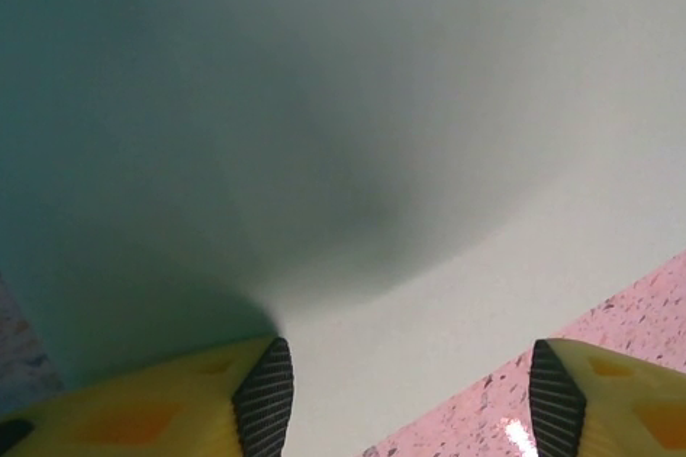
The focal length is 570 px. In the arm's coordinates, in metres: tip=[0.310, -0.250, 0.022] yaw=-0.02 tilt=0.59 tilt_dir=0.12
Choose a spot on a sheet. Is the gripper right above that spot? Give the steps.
Sheet: at (444, 57)
Where the gripper would land: (373, 326)
Gap right in the picture ~ 0.014 m
Gap up in the picture ~ 0.047 m
Picture right, in the arm's axes = (cos(yaw), sin(yaw)) = (cos(-0.02), sin(-0.02)) = (1.000, -0.020)
Picture up, in the arm's axes = (-sin(yaw), cos(yaw)) = (0.020, 1.000)
Move = gap right * picture right + gap up * picture up = 0.014 * (1.000, -0.020) + 0.047 * (0.020, 1.000) = (0.015, 0.047) m
Target = tip + move = (0.310, -0.250) + (0.015, 0.047) = (0.325, -0.203) m
Distance to move = sqrt(0.015**2 + 0.047**2) = 0.049 m
Lined up (within 0.02 m)? 0.049 >= 0.02, so no
